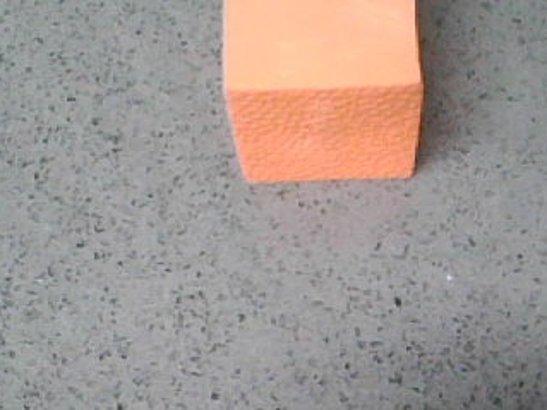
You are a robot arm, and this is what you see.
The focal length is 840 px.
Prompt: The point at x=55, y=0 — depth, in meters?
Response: 0.346m.

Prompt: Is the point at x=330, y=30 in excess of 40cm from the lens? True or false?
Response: False.

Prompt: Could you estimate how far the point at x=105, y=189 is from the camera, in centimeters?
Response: 30.7cm.

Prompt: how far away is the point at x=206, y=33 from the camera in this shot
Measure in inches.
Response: 13.2in.

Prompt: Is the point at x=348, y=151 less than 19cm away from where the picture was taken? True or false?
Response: False.

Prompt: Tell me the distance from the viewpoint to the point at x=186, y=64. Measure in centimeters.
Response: 32.9cm.

